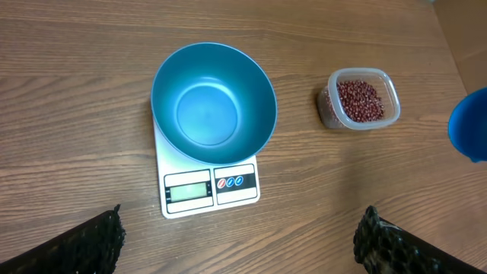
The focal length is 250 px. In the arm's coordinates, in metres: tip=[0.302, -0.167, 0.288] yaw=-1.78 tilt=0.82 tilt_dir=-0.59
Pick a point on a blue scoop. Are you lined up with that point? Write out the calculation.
Blue scoop: at (467, 124)
Where the gripper would land if it went straight down: (168, 213)
Error right in the picture: about 0.304 m
Error up in the picture: about 0.104 m
Picture right, in the arm's axes = (cos(yaw), sin(yaw)) = (cos(-1.78), sin(-1.78)) = (-0.208, -0.978)
Picture up, in the arm's axes = (-sin(yaw), cos(yaw)) = (0.978, -0.208)
Move = error right * picture right + error up * picture up = 0.304 * (-0.208, -0.978) + 0.104 * (0.978, -0.208) = (0.038, -0.319) m
Target = tip + move = (0.302, -0.167) + (0.038, -0.319) = (0.340, -0.486) m
Length of the move = sqrt(0.038^2 + (-0.319)^2) = 0.321 m
Lined up (within 0.02 m)? 0.321 >= 0.02, so no
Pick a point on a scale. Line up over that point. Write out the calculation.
Scale: at (202, 187)
Where the gripper would land if it went straight down: (168, 213)
Error right in the picture: about 0.045 m
Error up in the picture: about 0.038 m
Picture right, in the arm's axes = (cos(yaw), sin(yaw)) = (cos(-1.78), sin(-1.78)) = (-0.208, -0.978)
Picture up, in the arm's axes = (-sin(yaw), cos(yaw)) = (0.978, -0.208)
Move = error right * picture right + error up * picture up = 0.045 * (-0.208, -0.978) + 0.038 * (0.978, -0.208) = (0.028, -0.052) m
Target = tip + move = (0.302, -0.167) + (0.028, -0.052) = (0.330, -0.219) m
Length of the move = sqrt(0.028^2 + (-0.052)^2) = 0.059 m
Already lined up (within 0.02 m)? 0.059 >= 0.02, so no
